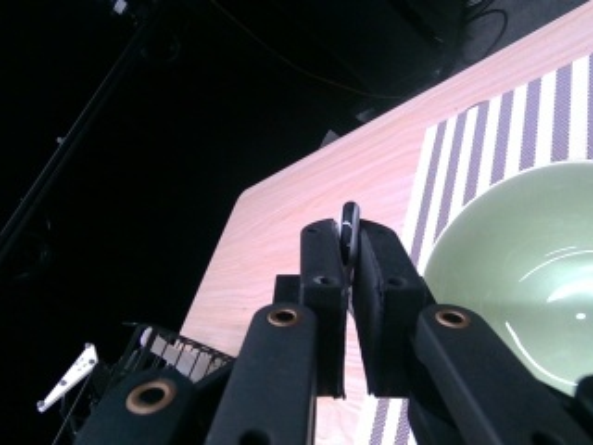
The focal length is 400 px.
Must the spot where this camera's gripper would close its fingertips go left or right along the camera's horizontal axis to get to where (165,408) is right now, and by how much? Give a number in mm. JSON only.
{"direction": "left", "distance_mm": 28}

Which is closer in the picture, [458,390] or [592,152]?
[458,390]

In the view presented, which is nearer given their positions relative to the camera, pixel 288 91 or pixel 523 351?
pixel 523 351

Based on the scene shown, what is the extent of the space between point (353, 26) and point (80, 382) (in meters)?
1.47

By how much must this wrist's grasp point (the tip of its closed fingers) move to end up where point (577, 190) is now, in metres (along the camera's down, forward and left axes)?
(-0.022, 0.079, -0.125)

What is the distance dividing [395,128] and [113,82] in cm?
108.5

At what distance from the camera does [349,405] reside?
1.055ft

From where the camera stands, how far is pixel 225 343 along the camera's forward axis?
55.9 cm

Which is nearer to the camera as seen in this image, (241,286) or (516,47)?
(516,47)

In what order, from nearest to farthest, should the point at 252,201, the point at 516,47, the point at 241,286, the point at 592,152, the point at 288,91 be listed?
the point at 592,152, the point at 516,47, the point at 241,286, the point at 252,201, the point at 288,91

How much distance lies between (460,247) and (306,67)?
4.908 ft

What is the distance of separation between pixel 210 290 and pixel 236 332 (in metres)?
0.18

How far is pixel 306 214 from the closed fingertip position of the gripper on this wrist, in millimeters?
438

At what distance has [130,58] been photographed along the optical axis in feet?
4.24

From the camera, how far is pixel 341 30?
152.3 centimetres

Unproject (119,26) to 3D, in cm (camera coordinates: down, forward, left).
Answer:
(-63.5, 130.9, 57.4)

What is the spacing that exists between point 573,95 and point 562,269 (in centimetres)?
14.9

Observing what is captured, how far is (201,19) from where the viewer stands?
4.724ft

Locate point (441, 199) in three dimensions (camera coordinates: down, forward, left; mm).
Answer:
(-20, 350, -127)

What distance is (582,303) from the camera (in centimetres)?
21.0

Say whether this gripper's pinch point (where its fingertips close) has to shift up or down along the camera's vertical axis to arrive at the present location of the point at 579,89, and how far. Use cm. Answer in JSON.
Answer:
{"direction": "up", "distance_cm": 10.3}

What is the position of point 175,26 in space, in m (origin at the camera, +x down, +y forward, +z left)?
(-0.696, 1.434, 0.432)

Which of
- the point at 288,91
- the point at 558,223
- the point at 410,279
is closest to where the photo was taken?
the point at 410,279

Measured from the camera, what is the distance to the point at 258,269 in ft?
1.93

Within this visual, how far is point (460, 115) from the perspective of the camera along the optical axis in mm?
385

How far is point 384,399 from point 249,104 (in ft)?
4.69

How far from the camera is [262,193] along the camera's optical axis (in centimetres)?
74.5
